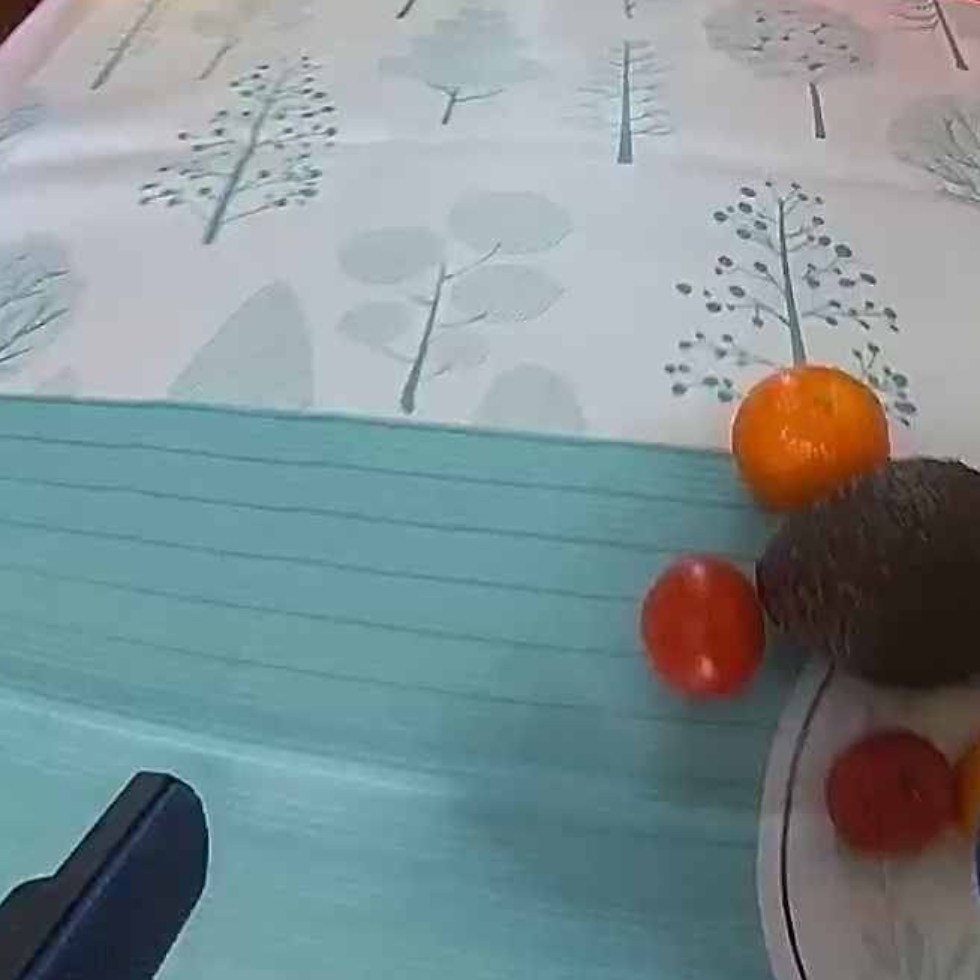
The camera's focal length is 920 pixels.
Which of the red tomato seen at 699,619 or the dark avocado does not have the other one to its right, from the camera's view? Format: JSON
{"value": "the dark avocado"}
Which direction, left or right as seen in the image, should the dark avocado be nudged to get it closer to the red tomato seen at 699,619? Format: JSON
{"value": "left"}
